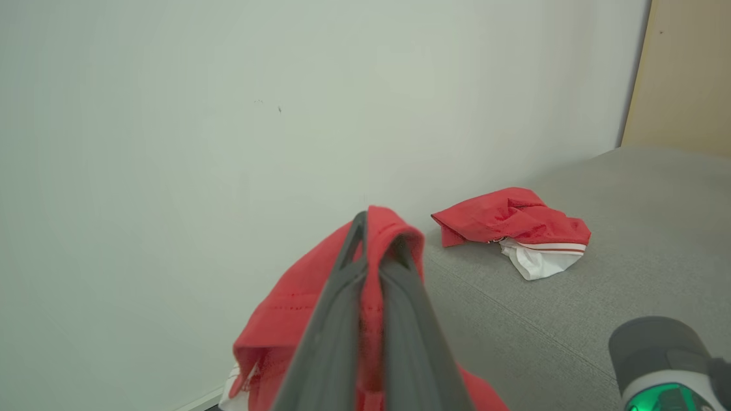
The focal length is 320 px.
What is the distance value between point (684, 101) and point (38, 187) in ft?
5.446

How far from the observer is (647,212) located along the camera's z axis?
578 millimetres

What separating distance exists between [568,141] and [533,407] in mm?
974

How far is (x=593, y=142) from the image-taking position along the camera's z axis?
120.1cm

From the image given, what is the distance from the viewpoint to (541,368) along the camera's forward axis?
1.313ft

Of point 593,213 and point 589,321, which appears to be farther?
point 593,213

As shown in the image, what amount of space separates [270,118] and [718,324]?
2.241 feet

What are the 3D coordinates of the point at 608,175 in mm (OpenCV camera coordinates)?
(618, -76, 770)

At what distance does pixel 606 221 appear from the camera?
573 mm

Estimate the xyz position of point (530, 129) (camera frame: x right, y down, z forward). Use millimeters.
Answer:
(497, -230, 933)

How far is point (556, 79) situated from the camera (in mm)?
932

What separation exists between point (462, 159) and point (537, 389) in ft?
1.798

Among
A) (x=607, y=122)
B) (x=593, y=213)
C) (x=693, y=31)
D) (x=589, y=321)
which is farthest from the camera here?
(x=607, y=122)

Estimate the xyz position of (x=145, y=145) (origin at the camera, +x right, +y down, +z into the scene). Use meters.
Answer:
(-0.310, -0.085, 0.440)

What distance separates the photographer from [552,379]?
388mm

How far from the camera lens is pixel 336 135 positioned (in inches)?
23.53

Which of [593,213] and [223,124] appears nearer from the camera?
[223,124]

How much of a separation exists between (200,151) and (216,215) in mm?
108

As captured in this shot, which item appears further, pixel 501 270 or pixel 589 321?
pixel 501 270

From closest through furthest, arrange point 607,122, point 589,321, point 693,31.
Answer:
point 589,321
point 693,31
point 607,122

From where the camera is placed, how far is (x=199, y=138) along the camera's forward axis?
1.559 ft

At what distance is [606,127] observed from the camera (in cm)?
122.2

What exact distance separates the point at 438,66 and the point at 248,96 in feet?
1.347
